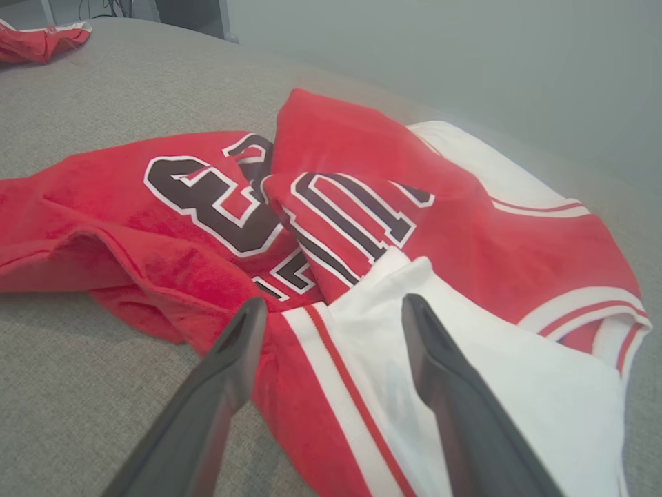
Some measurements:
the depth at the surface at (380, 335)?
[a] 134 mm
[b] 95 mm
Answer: [a] 134 mm
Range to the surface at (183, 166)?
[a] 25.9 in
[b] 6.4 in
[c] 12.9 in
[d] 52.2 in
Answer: [b] 6.4 in
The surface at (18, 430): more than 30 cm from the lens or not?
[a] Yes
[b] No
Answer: [b] No
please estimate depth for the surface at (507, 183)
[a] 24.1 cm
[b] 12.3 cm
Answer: [a] 24.1 cm
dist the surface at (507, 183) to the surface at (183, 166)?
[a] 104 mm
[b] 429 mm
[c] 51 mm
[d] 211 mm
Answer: [d] 211 mm
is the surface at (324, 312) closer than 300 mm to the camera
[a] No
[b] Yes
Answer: [b] Yes
